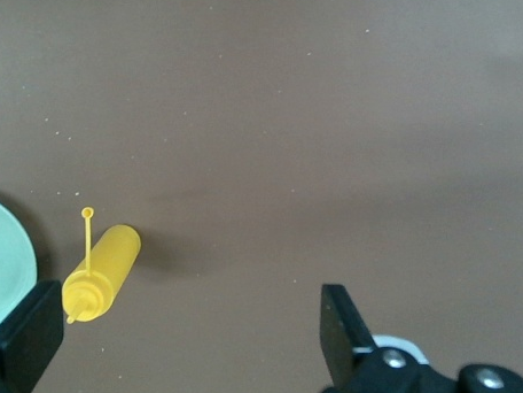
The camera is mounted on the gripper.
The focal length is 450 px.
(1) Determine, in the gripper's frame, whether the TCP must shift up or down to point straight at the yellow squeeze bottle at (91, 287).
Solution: down
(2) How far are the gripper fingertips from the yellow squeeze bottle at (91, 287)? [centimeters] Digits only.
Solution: 27.8
